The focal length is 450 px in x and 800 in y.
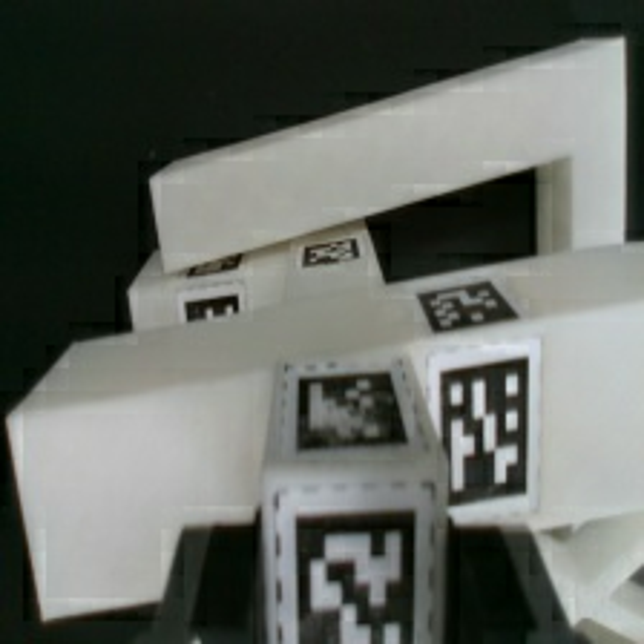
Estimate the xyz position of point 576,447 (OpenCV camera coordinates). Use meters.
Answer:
(0.061, 0.018, 0.112)

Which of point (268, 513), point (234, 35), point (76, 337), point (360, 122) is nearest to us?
point (268, 513)

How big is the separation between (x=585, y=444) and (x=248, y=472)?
0.273 feet

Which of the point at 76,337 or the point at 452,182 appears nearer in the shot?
the point at 452,182

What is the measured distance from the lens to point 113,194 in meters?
0.194

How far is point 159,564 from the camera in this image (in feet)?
0.391

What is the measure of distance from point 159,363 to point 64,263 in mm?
107

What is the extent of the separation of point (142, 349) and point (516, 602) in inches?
3.99

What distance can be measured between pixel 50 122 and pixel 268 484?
6.72 inches

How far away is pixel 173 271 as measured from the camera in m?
0.175

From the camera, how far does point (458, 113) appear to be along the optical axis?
0.161 meters

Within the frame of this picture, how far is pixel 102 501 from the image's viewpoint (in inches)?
4.57

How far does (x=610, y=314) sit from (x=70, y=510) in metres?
0.135

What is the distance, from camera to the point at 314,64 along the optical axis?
0.609ft

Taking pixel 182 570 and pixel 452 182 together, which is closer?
pixel 182 570

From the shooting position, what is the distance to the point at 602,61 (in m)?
0.158

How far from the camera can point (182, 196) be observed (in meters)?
0.166

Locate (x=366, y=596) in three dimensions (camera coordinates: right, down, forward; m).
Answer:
(0.006, 0.025, 0.073)

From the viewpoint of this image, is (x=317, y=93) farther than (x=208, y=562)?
Yes

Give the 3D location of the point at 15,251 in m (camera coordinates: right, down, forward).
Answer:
(-0.135, -0.016, 0.198)

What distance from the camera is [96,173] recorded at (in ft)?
0.633

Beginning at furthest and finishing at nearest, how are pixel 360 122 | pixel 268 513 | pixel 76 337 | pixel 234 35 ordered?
1. pixel 76 337
2. pixel 234 35
3. pixel 360 122
4. pixel 268 513

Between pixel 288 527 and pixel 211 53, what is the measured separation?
0.476ft
